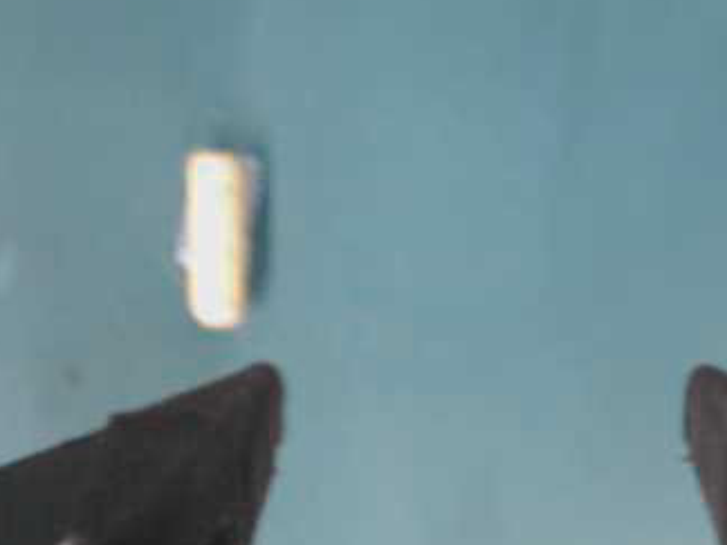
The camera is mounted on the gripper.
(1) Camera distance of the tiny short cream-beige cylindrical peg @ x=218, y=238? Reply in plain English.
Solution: The tiny short cream-beige cylindrical peg @ x=218, y=238 sits about 222 mm away.
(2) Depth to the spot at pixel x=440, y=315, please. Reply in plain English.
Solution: It's 230 mm away.
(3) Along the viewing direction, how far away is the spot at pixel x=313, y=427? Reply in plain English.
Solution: About 231 mm.
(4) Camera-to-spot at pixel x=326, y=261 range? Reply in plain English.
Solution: The depth is 228 mm.
